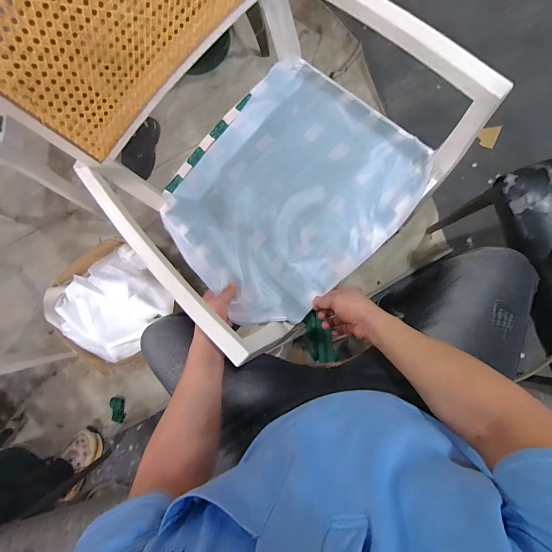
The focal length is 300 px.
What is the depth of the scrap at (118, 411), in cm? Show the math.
Endpoints: (116, 396), (118, 424)
Actual size ~ 10.7 cm
Apparent size = sqrt((118 - 116)**2 + (424 - 396)**2) = 28 px
Distance from the camera = focal length * actual size / apparent size = 300 * 10.7 / 28 = 114.6 cm
